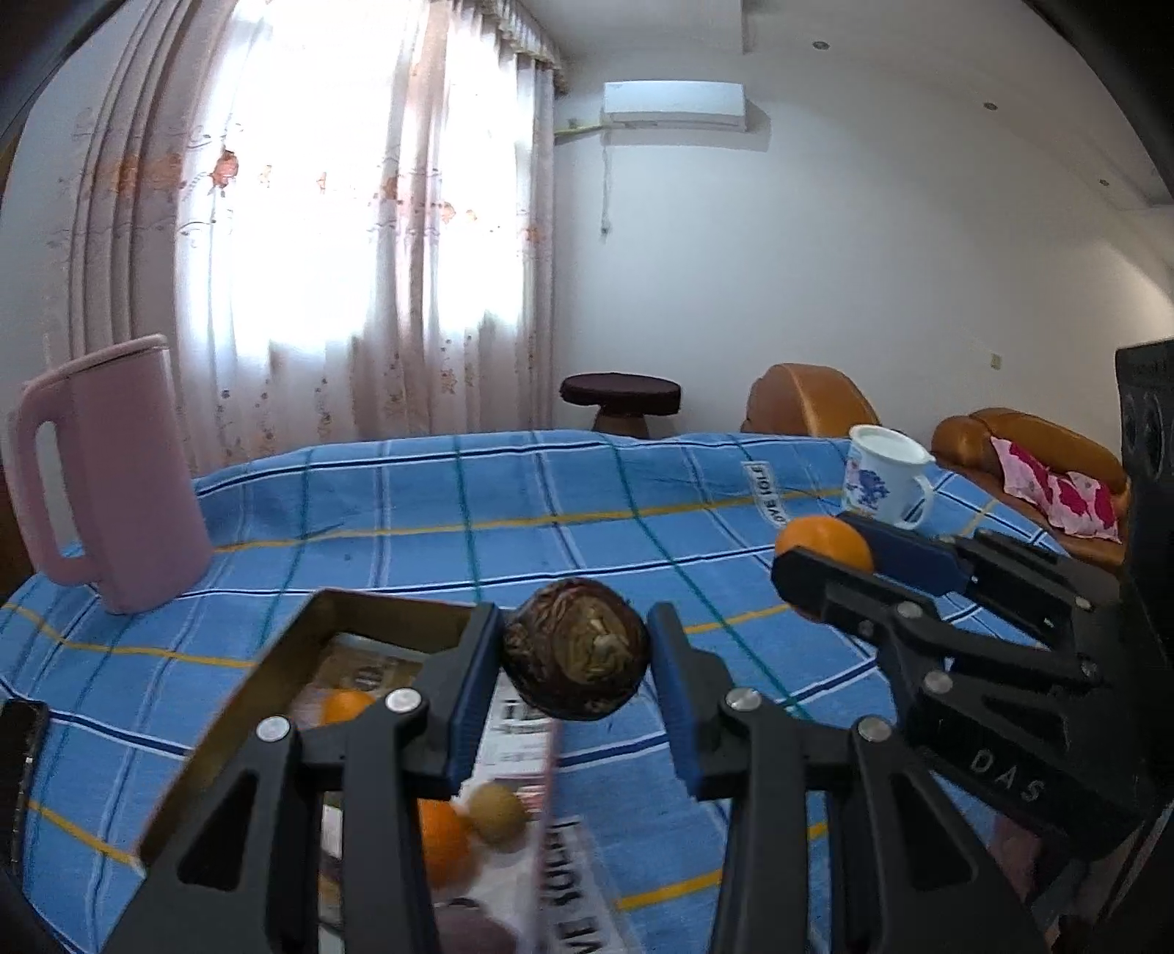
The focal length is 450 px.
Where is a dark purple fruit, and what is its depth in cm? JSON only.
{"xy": [577, 650], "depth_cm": 10.2}
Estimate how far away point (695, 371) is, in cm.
242.4
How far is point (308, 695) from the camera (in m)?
0.206
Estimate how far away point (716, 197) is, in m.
1.995
